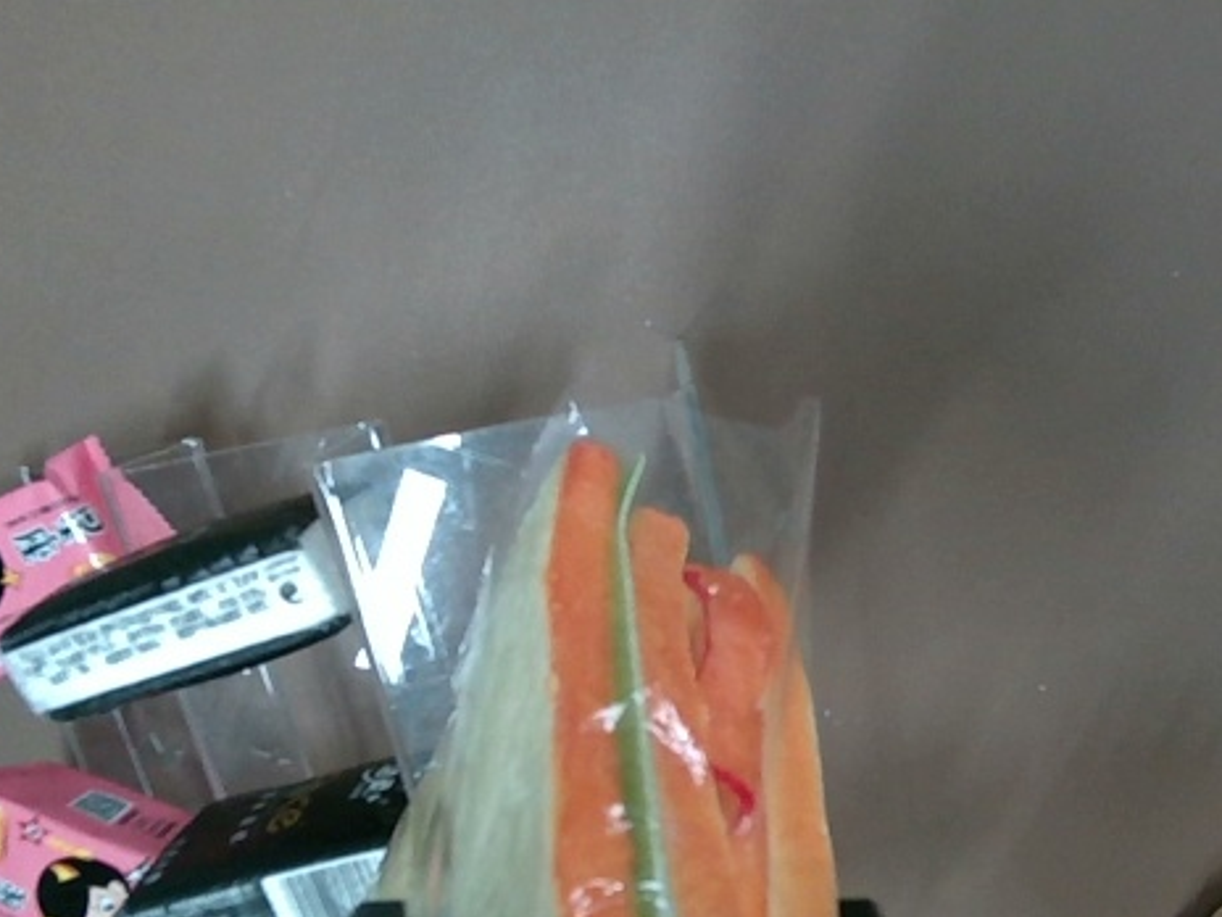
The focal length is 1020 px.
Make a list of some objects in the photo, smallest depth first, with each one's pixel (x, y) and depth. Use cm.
- clear plastic tray: [417, 525]; 21.2 cm
- black box: [233, 594]; 21.8 cm

